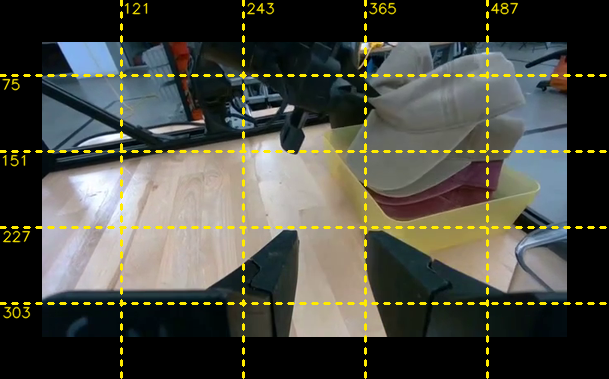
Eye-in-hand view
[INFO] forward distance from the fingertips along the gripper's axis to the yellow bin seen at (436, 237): 0.157 m.
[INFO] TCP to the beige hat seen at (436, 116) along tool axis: 0.204 m.
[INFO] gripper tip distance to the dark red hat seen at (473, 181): 0.294 m.
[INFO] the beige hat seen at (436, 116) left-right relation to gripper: Right.
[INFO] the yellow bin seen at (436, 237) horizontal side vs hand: Right.
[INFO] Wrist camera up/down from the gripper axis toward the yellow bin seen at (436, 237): Down.
